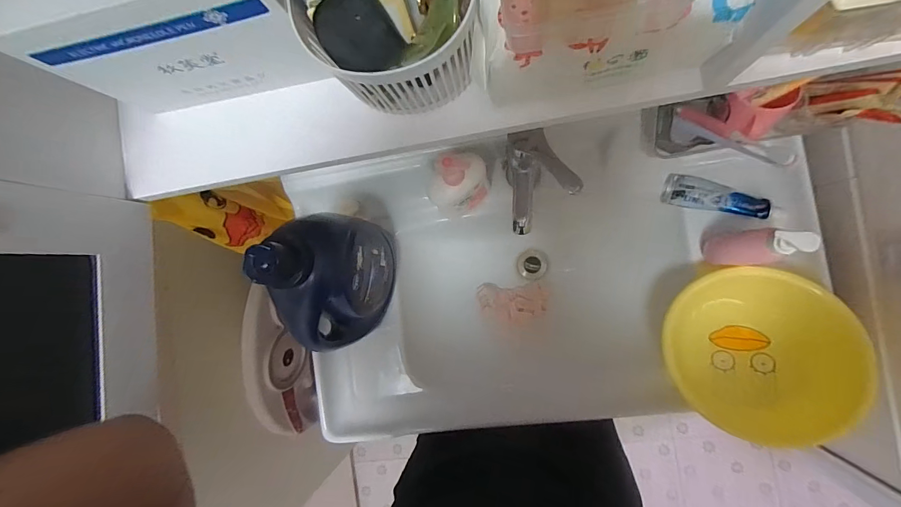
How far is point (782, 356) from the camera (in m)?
0.490
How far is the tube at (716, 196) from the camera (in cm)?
60.8
